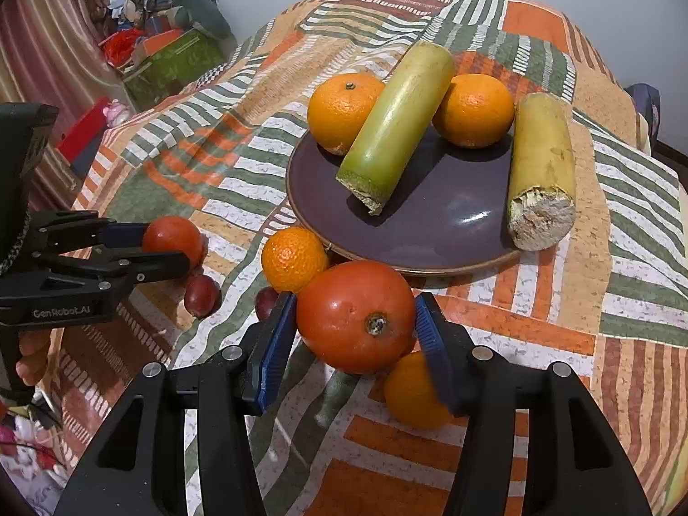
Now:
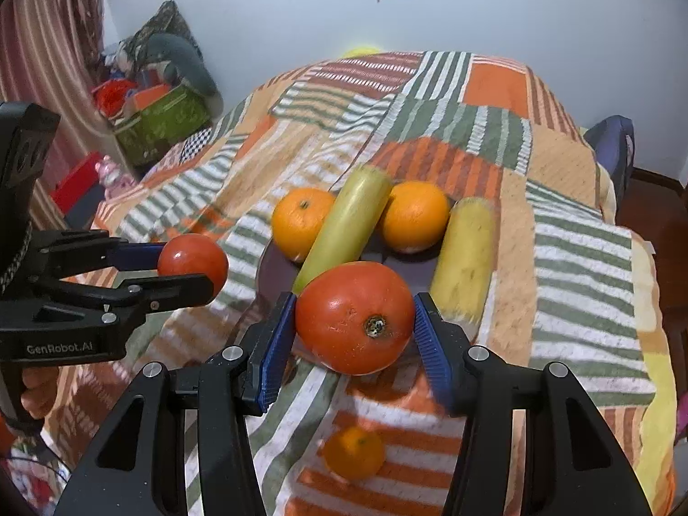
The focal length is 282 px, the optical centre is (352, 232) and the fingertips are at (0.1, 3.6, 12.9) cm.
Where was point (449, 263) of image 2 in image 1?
[533, 143]
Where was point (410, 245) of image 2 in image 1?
[472, 138]
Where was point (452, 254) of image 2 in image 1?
[534, 136]
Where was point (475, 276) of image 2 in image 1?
[565, 158]
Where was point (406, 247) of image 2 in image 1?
[469, 141]
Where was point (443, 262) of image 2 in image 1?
[525, 142]
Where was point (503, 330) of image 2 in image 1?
[584, 236]
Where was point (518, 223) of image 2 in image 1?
[576, 138]
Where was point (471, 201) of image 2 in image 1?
[540, 94]
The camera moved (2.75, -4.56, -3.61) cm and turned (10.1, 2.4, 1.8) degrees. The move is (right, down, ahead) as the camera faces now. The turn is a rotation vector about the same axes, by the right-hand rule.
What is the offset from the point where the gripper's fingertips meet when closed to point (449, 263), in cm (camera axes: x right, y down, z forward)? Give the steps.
In image 1: (533, 143)
Lens distortion: too large to triangulate
Depth ≈ 16.4 cm
Right of the camera ≈ 5.9 cm
Down from the camera ≈ 1.9 cm
From the fingertips = (right, down, depth) - fingertips = (5.9, 1.9, 16.4) - (0.1, 3.6, 12.9) = (5.8, -1.7, 3.5) cm
Would closing now pinch that exact spot? no
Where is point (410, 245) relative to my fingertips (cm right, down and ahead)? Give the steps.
In image 1: (472, 138)
Lens distortion: too large to triangulate
Depth ≈ 21.3 cm
Right of the camera = (x - centre x) * depth / focal length = (410 - 352) * 21.3 / 282 = 4.4 cm
Down from the camera = (y - centre y) * depth / focal length = (245 - 232) * 21.3 / 282 = 1.0 cm
From the fingertips = (right, down, depth) - fingertips = (4.4, 1.0, 21.3) - (0.1, 3.6, 12.9) = (4.3, -2.6, 8.4) cm
Would closing now pinch that exact spot? no
